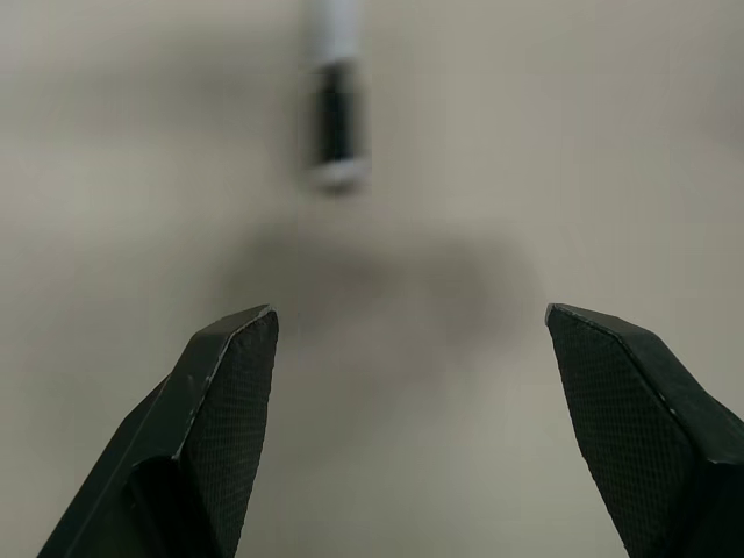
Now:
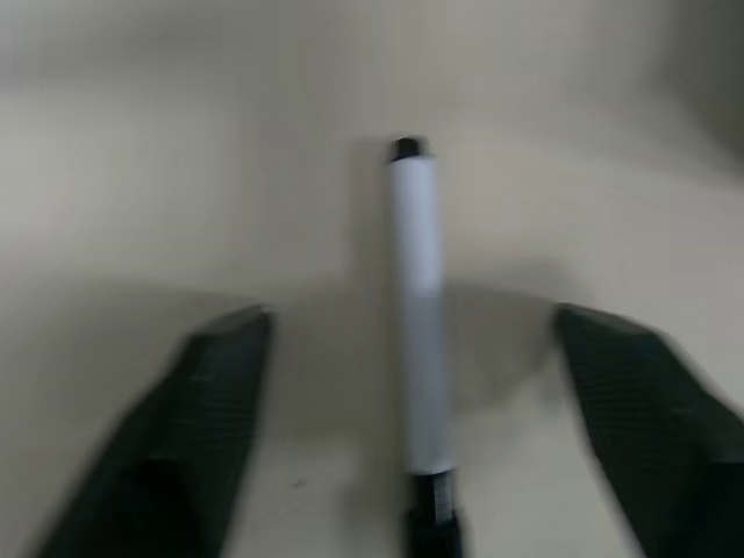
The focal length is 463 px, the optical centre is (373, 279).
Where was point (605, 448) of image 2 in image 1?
on the gripper
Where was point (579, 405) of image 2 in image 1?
on the gripper
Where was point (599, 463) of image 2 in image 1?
on the gripper
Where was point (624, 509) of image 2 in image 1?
on the gripper
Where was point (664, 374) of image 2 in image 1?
on the gripper
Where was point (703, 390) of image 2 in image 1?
on the gripper
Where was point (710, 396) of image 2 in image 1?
on the gripper
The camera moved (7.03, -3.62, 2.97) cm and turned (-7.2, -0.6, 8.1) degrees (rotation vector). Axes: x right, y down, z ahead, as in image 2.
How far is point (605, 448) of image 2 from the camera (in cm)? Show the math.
Same point in image 1: it moves with the camera, so can't triangulate
Depth by eye ≈ 8.1 cm
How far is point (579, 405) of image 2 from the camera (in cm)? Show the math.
Same point in image 1: it moves with the camera, so can't triangulate
Depth by eye ≈ 9.1 cm
